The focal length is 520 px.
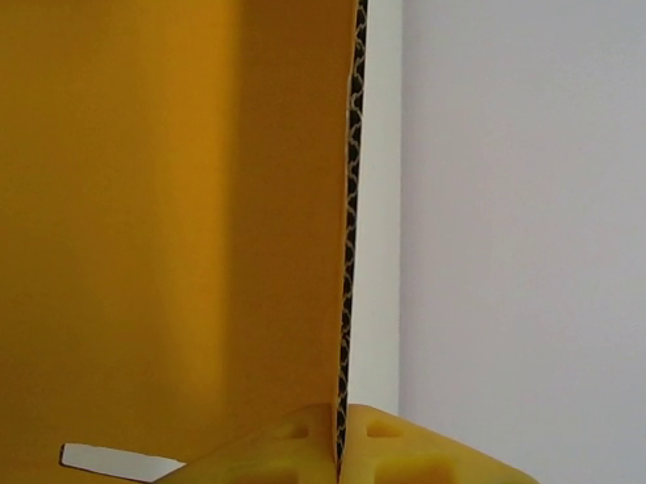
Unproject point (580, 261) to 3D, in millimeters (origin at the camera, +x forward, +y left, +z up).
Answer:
(422, -214, -16)

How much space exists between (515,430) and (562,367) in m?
0.071

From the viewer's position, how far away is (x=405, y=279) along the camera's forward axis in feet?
1.569

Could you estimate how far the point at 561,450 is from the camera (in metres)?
0.433

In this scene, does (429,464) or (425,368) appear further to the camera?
(425,368)

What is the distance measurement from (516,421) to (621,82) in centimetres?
29.7

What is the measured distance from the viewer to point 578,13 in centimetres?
41.6

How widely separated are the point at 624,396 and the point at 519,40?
1.010ft

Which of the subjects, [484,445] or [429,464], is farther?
[484,445]

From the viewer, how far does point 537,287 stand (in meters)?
0.437

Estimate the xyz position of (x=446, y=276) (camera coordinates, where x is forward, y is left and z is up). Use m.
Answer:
(0.465, -0.112, -0.031)

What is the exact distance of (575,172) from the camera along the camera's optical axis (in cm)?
42.2

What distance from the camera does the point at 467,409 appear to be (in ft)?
1.519

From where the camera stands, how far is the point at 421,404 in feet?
1.572

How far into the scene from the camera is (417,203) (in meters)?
0.470

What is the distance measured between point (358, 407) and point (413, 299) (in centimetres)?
39.5

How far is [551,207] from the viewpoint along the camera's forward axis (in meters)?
0.430

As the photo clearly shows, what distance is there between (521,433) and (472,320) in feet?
0.346

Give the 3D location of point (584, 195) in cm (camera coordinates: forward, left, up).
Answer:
(42.0, -21.6, 3.9)

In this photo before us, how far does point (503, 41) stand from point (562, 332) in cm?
25.3
